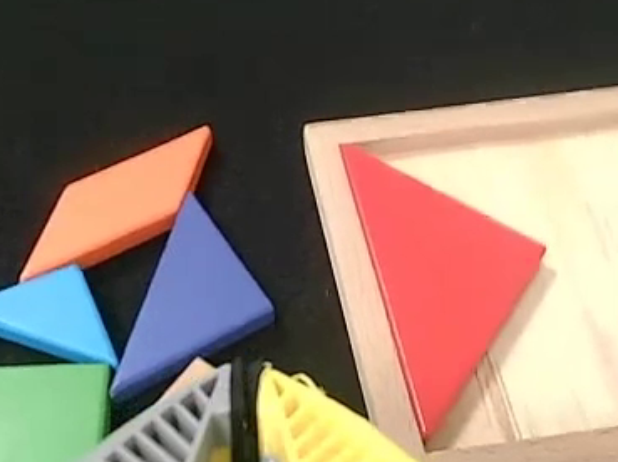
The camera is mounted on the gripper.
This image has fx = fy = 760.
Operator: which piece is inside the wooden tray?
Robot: the red triangle is in the tray.
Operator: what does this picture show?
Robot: colorful flat puzzle pieces on a black surface beside a light wooden tray, with a gripper's fingers poking in at the bottom.
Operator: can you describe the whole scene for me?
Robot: a light wooden tray sits on the right of a black surface, with a red triangle lying inside it along the left edge. on the left are loose pieces in orange, dark blue, light blue and green. grey and yellow ribbed gripper fingers come in from the bottom, partly hiding a tan piece.
Operator: Depth reading at the orange parallelogram at (118, 198), in m?
Robot: 0.213 metres.
Operator: camera to the light-blue triangle at (44, 315) distance pls
Report lengths in m.
Robot: 0.189 metres.
